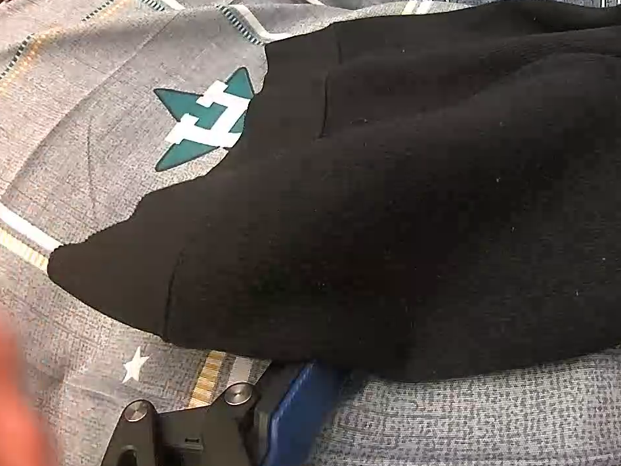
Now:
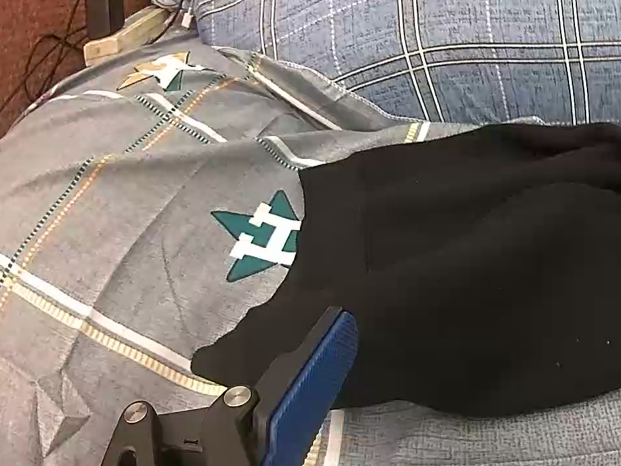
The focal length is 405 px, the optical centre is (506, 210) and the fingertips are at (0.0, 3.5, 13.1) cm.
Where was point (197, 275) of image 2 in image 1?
[122, 163]
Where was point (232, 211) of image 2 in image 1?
[178, 90]
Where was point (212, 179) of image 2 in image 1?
[163, 53]
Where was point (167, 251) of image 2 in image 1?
[93, 133]
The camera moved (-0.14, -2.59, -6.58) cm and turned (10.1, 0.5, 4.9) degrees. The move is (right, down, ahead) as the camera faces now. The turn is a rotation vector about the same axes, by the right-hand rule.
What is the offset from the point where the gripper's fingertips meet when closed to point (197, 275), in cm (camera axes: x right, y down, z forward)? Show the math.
Match in image 1: (122, 163)
Lens distortion: too large to triangulate
Depth by eye ≈ 20.1 cm
Right of the camera ≈ -19.7 cm
Down from the camera ≈ 4.2 cm
From the fingertips = (right, down, depth) − fingertips = (-19.7, 4.2, 20.1) − (0.0, 3.5, 13.1) = (-19.7, 0.7, 7.0) cm
Between the fingers? no
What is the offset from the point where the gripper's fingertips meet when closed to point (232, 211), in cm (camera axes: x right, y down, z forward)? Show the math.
Match in image 1: (178, 90)
Lens distortion: too large to triangulate
Depth by eye ≈ 25.1 cm
Right of the camera ≈ -20.4 cm
Down from the camera ≈ 0.1 cm
From the fingertips = (right, down, depth) − fingertips = (-20.4, 0.1, 25.1) − (0.0, 3.5, 13.1) = (-20.4, -3.4, 12.0) cm
Between the fingers? no
